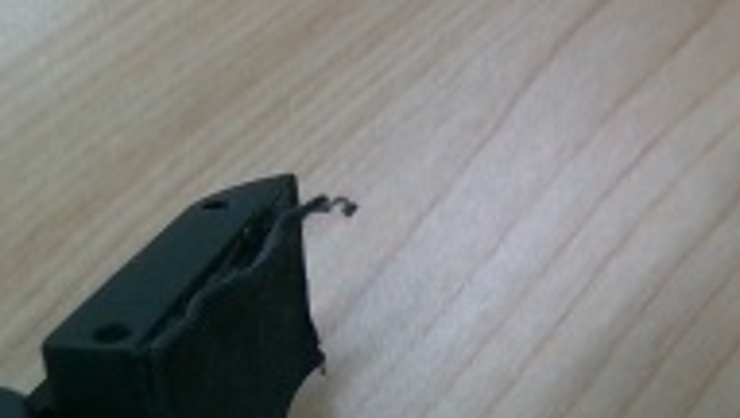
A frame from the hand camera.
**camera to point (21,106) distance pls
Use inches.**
5.3 inches

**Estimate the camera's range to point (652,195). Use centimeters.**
12.5 centimeters

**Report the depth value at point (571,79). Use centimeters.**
13.6 centimeters

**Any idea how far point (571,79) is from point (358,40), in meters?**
0.035 meters

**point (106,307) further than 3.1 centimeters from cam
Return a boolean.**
true

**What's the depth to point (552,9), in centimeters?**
14.3 centimeters

